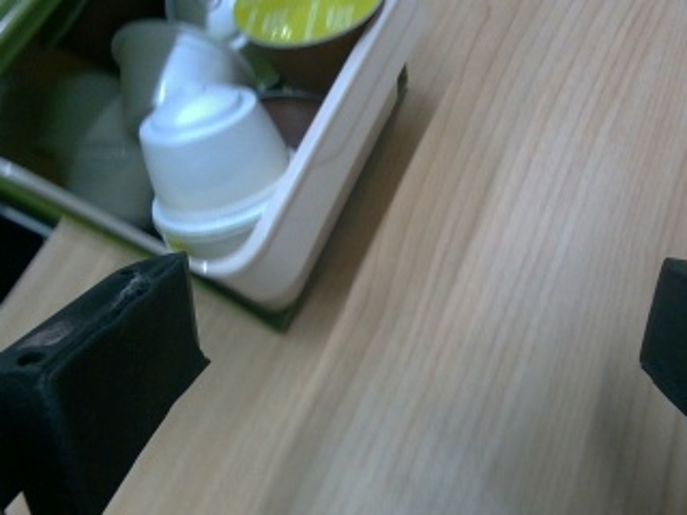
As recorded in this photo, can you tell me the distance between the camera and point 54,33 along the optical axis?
0.157 metres

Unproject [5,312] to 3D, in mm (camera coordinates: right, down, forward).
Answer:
(-273, 44, 395)

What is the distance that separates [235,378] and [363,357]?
2.59 inches

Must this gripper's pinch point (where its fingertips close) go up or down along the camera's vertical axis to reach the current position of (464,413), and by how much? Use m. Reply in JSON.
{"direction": "down", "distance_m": 0.040}

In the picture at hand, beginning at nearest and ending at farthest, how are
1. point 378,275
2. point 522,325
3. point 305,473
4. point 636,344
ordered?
point 636,344 → point 522,325 → point 305,473 → point 378,275

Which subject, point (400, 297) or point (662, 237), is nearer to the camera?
point (662, 237)

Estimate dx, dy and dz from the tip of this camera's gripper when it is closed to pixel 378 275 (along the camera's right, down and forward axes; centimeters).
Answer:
(-0.3, 0.0, 7.5)

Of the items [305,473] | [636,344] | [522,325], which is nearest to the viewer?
[636,344]

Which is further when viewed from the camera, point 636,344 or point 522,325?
point 522,325

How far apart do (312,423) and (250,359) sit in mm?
48

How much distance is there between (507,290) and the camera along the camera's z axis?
152mm

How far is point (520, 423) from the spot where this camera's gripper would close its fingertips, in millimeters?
55

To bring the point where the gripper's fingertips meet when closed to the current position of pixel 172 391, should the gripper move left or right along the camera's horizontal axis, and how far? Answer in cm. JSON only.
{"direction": "left", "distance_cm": 4.7}

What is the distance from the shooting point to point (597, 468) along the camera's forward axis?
114mm

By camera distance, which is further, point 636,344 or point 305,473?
point 305,473

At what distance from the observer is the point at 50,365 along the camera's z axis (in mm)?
59

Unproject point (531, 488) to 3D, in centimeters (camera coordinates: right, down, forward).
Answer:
(5.0, 6.2, 12.1)

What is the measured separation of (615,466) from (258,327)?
14.7cm

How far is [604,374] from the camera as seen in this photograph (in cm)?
12.3

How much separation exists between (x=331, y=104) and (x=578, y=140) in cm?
9.0

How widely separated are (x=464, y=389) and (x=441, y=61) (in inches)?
6.43

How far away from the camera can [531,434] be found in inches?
4.99

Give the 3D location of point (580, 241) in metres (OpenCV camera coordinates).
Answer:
(0.076, -0.005, 0.145)

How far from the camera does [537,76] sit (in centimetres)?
18.8

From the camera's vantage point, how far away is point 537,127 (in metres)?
0.176

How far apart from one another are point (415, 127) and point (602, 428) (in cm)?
14.8

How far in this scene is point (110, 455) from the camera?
6.8 centimetres
